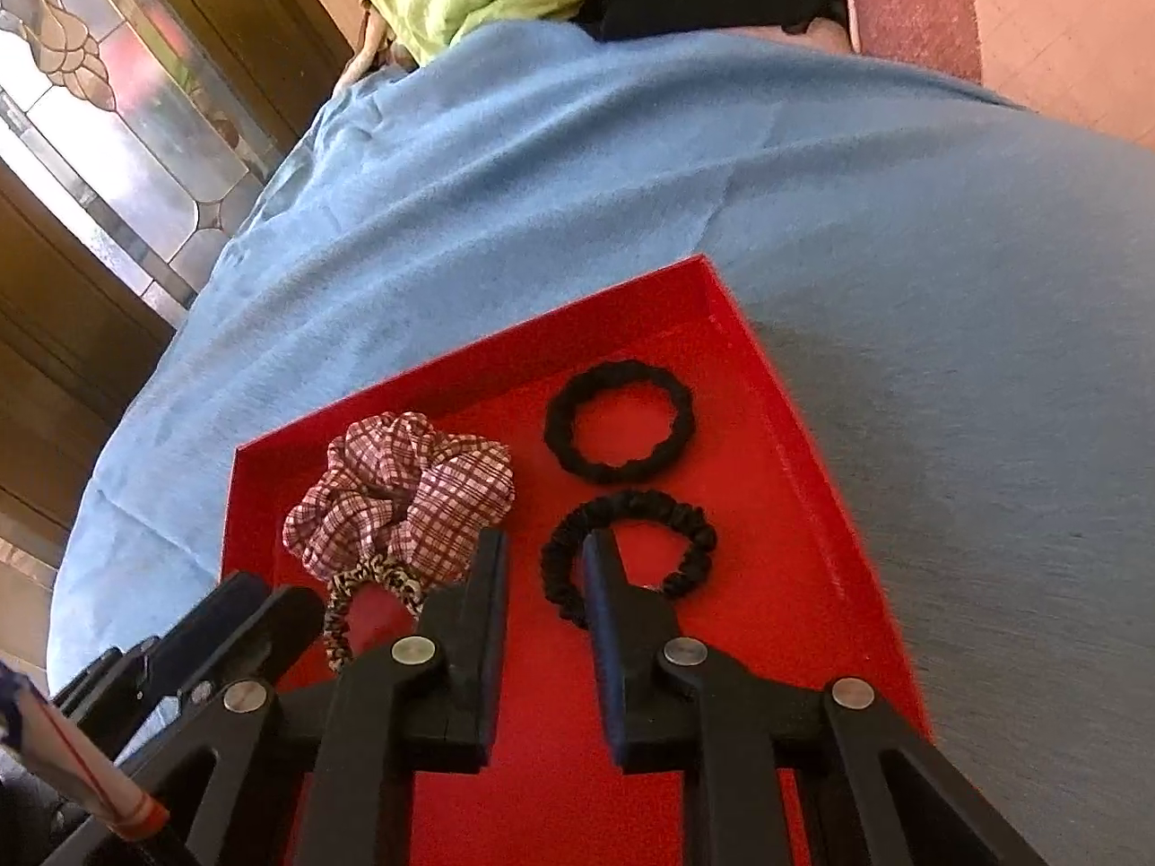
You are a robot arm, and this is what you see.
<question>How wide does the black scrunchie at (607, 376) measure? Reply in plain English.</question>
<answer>Approximately 2.3 inches.</answer>
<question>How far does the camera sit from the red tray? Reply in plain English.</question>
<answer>I'd estimate 5.3 inches.</answer>
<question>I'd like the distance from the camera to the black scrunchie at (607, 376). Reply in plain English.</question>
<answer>8.7 inches, roughly.</answer>
